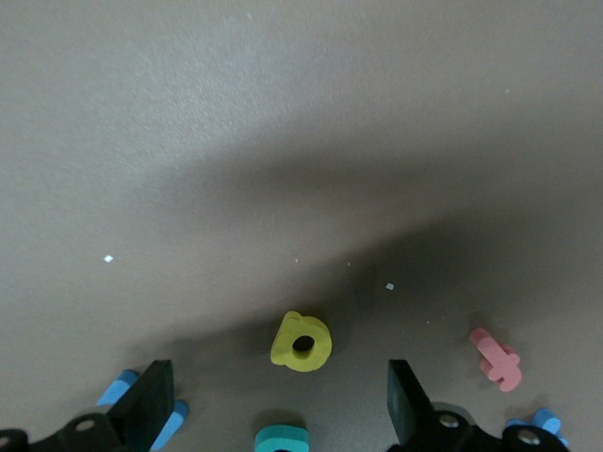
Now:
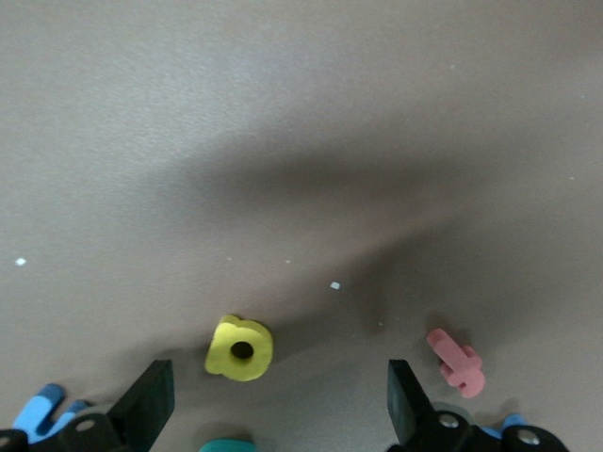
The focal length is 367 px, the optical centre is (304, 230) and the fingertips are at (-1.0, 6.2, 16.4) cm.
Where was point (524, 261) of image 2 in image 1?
[548, 259]
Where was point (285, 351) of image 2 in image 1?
[342, 345]
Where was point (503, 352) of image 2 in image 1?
[538, 350]
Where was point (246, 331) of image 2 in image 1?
[309, 327]
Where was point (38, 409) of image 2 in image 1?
[118, 391]
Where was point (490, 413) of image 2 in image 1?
[522, 407]
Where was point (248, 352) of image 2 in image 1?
[309, 345]
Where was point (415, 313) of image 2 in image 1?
[458, 312]
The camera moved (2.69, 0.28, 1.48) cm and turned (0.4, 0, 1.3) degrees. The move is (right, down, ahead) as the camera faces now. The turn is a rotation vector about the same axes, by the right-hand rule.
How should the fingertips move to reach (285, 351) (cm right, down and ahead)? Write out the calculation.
Match in image 1: (342, 345)
Lens distortion: small
Corrected for the turn = (342, 345) rotated by (-0.4, 0, -1.3) degrees = (345, 347)
Shift in x = 345 - 285 = 60 px
Pixels from centre = 345 - 304 = 41 px
Depth = (focal length · move right - pixels from centre · move ahead) / shift = (367 · 2.69 - 41 · 1.48) / 60 = (987.23 - 60.68) / 60 = 926.55 / 60 = 15.4 cm
Right of the camera = (x - centre x) · depth / focal length = (285 - 304) · 15.4 / 367 = -0.8 cm
Down from the camera = (y - centre y) · depth / focal length = (351 - 230) · 15.4 / 367 = 5.1 cm
Offset = (right, down, depth) - fingertips = (-0.8, 5.1, 15.4) - (-1.0, 6.2, 16.4) = (0.2, -1.1, -1.0) cm
Between the fingers? maybe
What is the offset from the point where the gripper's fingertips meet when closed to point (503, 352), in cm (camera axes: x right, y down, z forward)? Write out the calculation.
Match in image 1: (538, 350)
Lens distortion: small
Corrected for the turn = (538, 350) rotated by (-0.4, 0, -1.3) degrees = (541, 347)
Shift in x = 541 - 503 = 38 px
Pixels from centre = 541 - 304 = 237 px
Depth = (focal length · move right - pixels from centre · move ahead) / shift = (367 · 2.69 - 237 · 1.48) / 38 = (987.23 - 350.76) / 38 = 636.47 / 38 = 16.7 cm
Right of the camera ≈ 9.2 cm
Down from the camera ≈ 5.7 cm
Offset = (right, down, depth) - fingertips = (9.2, 5.7, 16.7) - (-1.0, 6.2, 16.4) = (10.2, -0.5, 0.3) cm
Between the fingers? no
